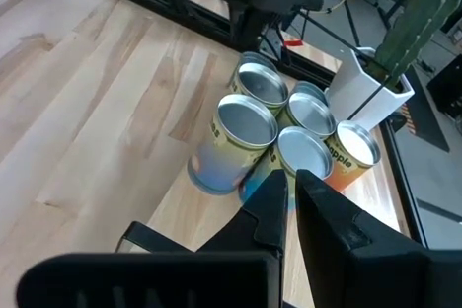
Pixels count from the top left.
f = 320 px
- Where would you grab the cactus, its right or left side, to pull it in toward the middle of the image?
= left
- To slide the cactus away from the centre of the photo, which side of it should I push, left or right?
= left
